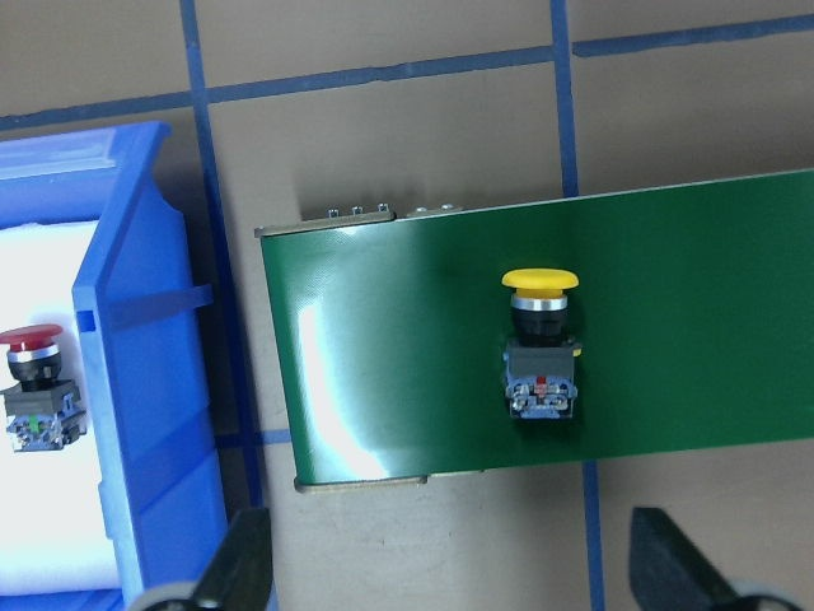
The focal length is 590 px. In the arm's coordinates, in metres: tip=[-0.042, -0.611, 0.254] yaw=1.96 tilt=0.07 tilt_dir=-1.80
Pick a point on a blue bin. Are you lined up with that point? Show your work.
Blue bin: pixel (136, 299)
Where the gripper would land: (452, 383)
Error right in the image ≈ -0.167 m
Error up in the image ≈ 0.053 m
Image right, in the arm's axes = (cos(yaw), sin(yaw)) = (cos(1.96), sin(1.96)) = (-0.379, 0.925)
Image up, in the arm's axes = (-sin(yaw), cos(yaw)) = (-0.925, -0.379)
Move = error right × image right + error up × image up = -0.167 × (-0.379, 0.925) + 0.053 × (-0.925, -0.379) = (0.014, -0.175) m
Goal = tip + move = (-0.042, -0.611) + (0.014, -0.175) = (-0.028, -0.786) m
Distance to move = √(0.014² + (-0.175)²) = 0.176 m
Lined up (within 0.02 m)? 0.176 ≥ 0.02, so no
